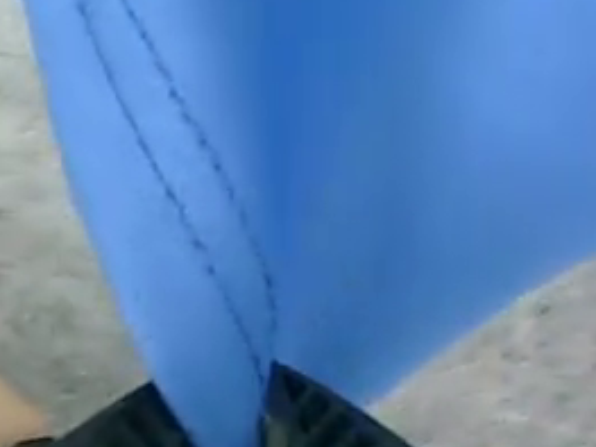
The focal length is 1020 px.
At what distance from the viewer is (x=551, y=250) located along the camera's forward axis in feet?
0.639

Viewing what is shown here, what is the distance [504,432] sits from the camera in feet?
0.777

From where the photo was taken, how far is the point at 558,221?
0.630 ft

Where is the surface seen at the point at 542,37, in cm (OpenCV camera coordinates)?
(4.4, -3.3, 18.1)

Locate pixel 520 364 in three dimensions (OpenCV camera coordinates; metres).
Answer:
(0.050, 0.032, 0.229)

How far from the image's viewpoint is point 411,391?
0.765 feet

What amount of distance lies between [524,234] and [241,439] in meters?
0.087

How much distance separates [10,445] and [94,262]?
0.056 meters

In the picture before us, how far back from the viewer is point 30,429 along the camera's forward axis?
9.50 inches

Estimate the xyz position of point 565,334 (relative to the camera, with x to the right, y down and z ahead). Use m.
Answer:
(0.059, 0.025, 0.225)

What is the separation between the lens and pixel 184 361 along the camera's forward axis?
0.124 meters

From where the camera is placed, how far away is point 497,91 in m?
0.183

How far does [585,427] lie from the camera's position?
0.235 meters

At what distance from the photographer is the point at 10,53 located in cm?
20.3
